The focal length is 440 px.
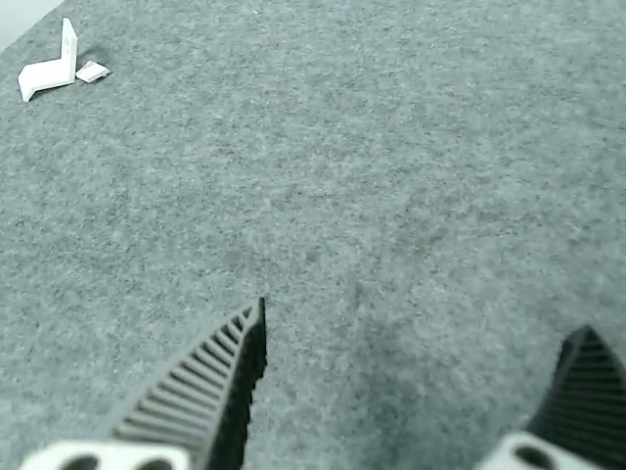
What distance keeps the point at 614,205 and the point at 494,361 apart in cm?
10.0

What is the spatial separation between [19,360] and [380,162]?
202 mm

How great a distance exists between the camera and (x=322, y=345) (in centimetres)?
18.8

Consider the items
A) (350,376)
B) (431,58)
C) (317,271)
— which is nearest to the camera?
(350,376)

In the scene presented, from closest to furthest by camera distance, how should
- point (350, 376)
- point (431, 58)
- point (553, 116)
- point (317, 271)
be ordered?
point (350, 376) → point (317, 271) → point (553, 116) → point (431, 58)

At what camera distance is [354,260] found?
0.208m

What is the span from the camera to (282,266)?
21.2 centimetres

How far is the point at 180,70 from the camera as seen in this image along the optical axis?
0.317m

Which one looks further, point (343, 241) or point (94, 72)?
point (94, 72)

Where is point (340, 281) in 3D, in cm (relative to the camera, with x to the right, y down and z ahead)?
(1.4, 2.1, 20.3)

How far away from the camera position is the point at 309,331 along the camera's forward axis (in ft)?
0.630

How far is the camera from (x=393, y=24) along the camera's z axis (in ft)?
1.021

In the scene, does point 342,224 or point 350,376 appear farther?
point 342,224

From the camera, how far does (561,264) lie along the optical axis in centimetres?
19.3

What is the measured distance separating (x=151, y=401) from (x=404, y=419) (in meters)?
0.111

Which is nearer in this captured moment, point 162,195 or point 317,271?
point 317,271

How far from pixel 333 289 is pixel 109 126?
0.194m

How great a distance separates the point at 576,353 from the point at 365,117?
193mm

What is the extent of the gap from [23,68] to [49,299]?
214 millimetres

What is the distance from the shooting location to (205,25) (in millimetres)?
347

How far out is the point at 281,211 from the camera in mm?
231

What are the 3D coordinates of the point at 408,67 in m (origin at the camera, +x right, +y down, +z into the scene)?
(0.063, -0.108, 0.283)

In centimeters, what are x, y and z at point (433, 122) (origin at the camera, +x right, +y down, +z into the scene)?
(7.0, -6.5, 25.2)
